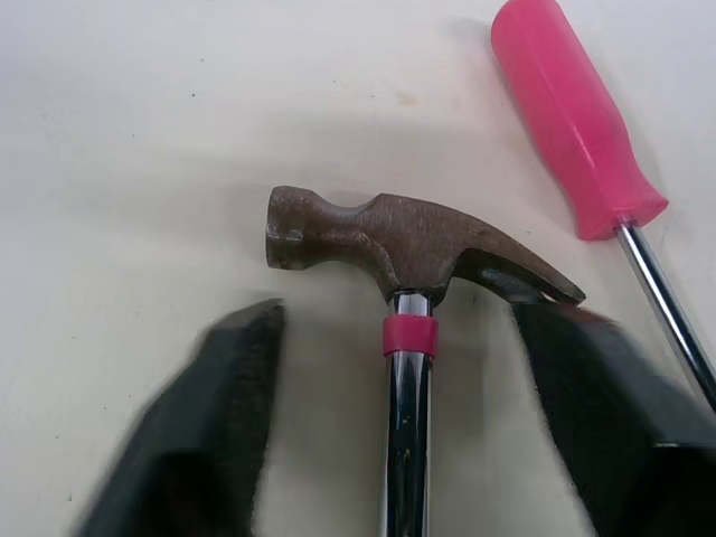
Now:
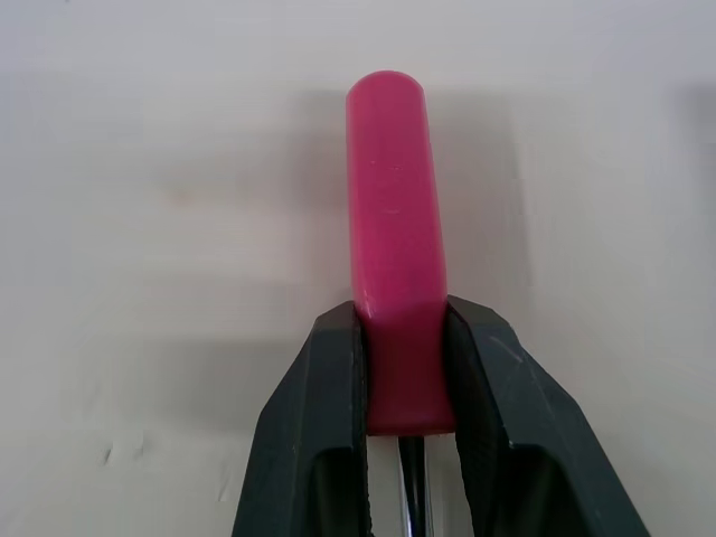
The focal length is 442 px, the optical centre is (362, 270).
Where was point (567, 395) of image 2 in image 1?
on the gripper
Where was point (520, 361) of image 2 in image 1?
on the gripper
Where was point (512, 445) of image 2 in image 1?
on the gripper
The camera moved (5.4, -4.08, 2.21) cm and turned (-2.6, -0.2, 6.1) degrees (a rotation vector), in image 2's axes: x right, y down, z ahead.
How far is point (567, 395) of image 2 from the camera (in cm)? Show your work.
Match in image 1: it moves with the camera, so can't triangulate
Estimated depth ≈ 6.4 cm
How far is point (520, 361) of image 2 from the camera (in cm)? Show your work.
Match in image 1: it moves with the camera, so can't triangulate
Estimated depth ≈ 6.8 cm
